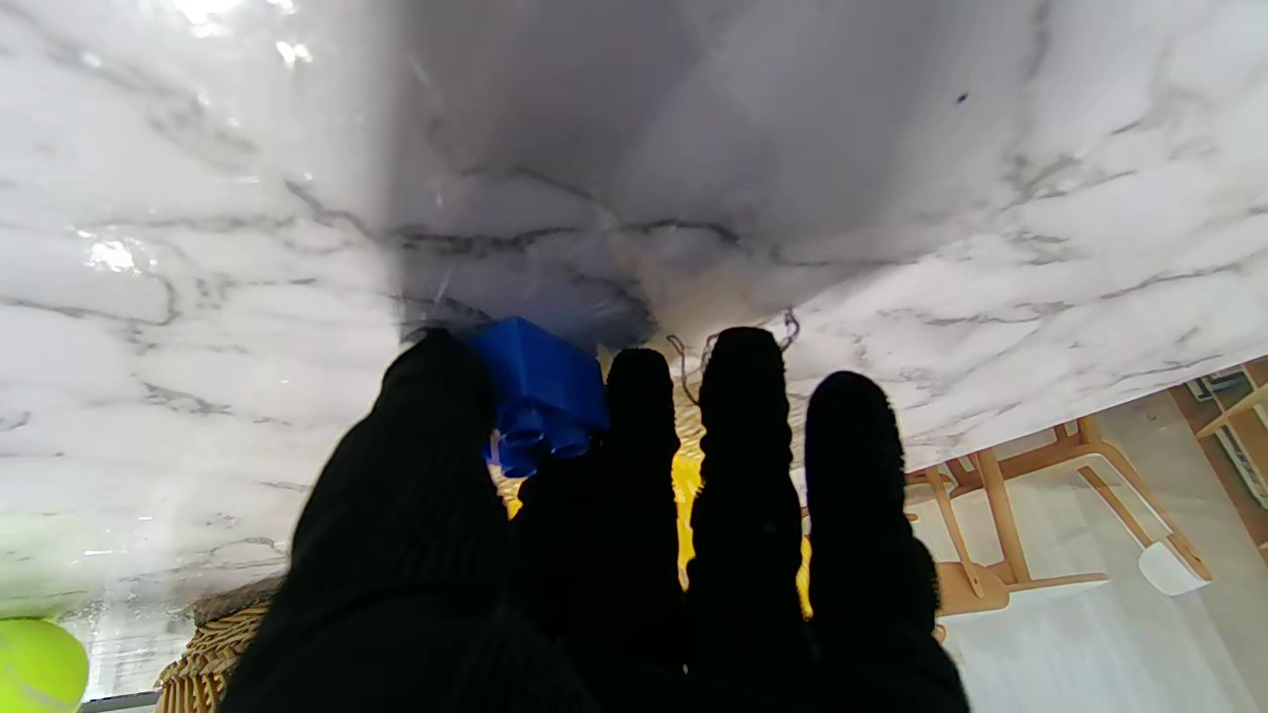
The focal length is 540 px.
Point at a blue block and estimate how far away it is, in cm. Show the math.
Location: (548, 377)
Opposite edges: (531, 323), (549, 453)
Apparent size = sqrt((549 - 531)^2 + (453 - 323)^2) = 131 px
Physical size ≈ 2.9 cm
Distance from the camera = focal length * physical size / apparent size = 540 * 2.9 / 131 = 12.0 cm
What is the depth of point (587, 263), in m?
0.104
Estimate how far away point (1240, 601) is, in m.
0.502
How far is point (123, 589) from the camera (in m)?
0.248
